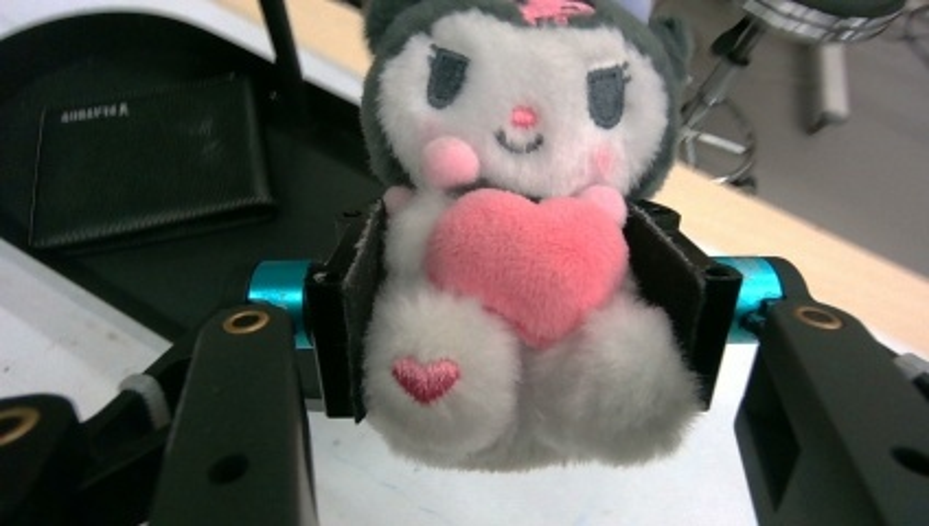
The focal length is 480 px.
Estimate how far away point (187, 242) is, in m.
0.246
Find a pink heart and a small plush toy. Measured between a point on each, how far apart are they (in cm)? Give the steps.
Pink heart: at (531, 257), depth ≈ 8.4 cm
Small plush toy: at (526, 375), depth ≈ 8.6 cm
Difference in the image plane ≈ 2.1 cm
Depth difference = 8.6 - 8.4 = 0.2 cm
Distance = √(difference in the image plane² + depth difference²) = √(2.1² + 0.2²) = 2.1 cm
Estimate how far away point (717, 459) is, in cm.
23.0
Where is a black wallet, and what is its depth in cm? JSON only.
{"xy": [152, 172], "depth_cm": 24.6}
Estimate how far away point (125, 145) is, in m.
0.252
